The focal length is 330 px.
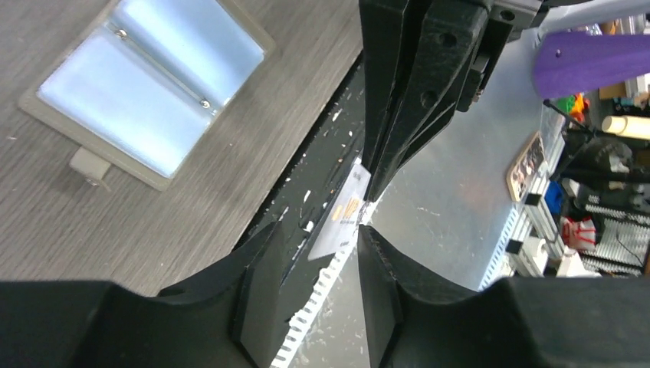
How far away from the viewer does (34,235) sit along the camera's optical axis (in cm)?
21.9

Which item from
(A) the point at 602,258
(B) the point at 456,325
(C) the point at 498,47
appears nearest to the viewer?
(B) the point at 456,325

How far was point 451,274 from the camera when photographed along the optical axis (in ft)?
1.79

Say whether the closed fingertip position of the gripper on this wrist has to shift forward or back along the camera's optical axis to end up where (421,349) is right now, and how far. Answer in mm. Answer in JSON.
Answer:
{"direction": "back", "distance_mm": 91}

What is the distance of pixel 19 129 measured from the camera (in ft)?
0.68

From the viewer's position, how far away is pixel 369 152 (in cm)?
19.5

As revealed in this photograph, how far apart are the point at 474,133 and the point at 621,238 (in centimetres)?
340.8

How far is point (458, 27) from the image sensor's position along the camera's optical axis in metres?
0.13

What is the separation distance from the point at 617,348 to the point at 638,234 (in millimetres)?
3973

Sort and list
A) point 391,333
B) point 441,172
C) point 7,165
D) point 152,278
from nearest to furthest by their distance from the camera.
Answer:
point 391,333 < point 7,165 < point 152,278 < point 441,172

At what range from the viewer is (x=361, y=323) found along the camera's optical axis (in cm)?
42.4

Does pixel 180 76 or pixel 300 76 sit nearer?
pixel 180 76

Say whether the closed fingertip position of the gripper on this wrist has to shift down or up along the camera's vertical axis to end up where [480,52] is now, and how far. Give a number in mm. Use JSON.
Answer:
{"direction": "up", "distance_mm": 88}

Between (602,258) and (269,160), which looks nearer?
(269,160)

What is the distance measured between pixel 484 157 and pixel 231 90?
1.509ft

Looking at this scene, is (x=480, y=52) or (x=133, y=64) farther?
(x=133, y=64)

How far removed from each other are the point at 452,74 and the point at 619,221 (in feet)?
12.92

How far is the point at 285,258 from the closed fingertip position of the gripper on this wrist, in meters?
0.21

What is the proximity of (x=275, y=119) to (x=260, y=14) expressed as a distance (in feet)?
0.31

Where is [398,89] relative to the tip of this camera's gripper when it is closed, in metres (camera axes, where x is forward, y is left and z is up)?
(0.023, -0.041, 0.068)

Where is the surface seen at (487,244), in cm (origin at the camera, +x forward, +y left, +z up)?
(61.4, -30.2, -11.0)

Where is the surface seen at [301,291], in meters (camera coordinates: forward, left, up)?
(0.358, 0.025, -0.116)

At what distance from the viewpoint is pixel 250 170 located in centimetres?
30.9

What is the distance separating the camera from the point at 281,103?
320 millimetres

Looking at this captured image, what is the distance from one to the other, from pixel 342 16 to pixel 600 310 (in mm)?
374

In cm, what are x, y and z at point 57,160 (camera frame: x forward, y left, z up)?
(22.1, 18.1, 1.6)

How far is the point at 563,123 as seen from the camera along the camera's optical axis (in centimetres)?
77.2
